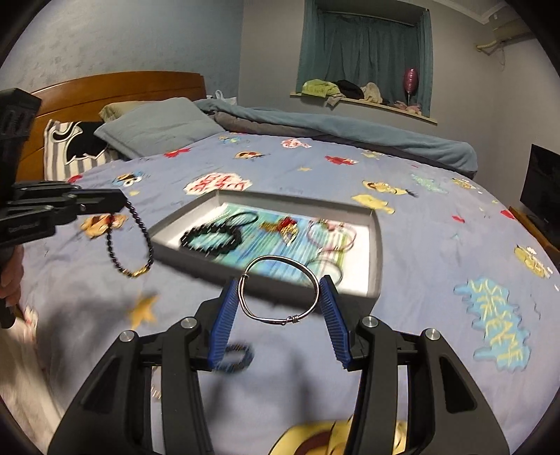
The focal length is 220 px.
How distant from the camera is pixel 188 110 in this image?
110.0cm

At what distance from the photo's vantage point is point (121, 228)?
0.325 metres

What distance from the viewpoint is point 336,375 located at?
13.6 cm

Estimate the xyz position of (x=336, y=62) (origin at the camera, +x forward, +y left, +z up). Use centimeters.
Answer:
(208.8, -76.4, 215.1)

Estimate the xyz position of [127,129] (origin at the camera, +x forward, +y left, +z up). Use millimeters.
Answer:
(732, 687, 457)

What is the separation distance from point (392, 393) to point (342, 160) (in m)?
0.814

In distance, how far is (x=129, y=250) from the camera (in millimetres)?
274

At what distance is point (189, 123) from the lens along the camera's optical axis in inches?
40.89

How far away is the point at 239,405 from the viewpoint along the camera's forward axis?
11.7 cm

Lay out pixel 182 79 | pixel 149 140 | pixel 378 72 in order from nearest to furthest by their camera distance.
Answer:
pixel 149 140 < pixel 182 79 < pixel 378 72

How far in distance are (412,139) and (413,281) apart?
1.058 metres

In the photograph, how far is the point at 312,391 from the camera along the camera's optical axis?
127 millimetres

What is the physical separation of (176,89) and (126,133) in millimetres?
874

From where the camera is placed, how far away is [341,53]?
1997mm

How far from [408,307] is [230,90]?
2.557m

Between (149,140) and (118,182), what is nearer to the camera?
(118,182)

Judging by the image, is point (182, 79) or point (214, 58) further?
point (214, 58)

